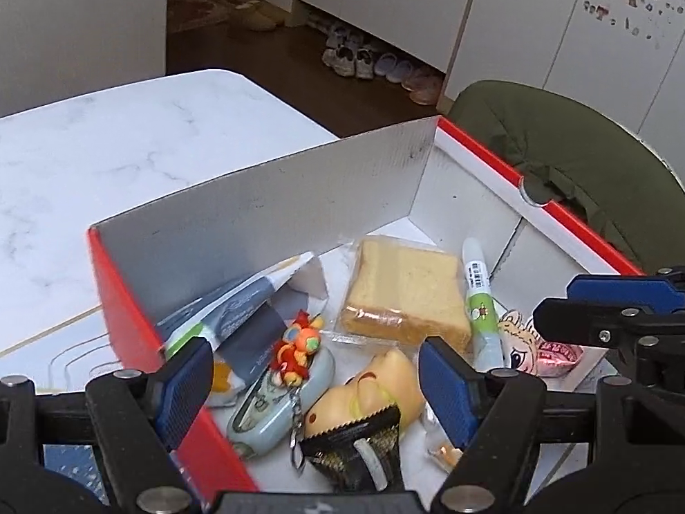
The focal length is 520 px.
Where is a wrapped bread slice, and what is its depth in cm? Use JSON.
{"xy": [406, 292], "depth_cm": 32.9}
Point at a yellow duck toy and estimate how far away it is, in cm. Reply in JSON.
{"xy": [378, 393], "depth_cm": 27.4}
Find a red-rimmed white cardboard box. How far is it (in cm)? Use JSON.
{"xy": [267, 206], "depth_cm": 33.4}
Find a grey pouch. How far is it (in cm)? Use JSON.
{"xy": [274, 403], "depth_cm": 27.4}
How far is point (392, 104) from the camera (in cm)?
220.3
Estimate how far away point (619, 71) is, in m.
1.518
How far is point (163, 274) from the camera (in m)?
0.307
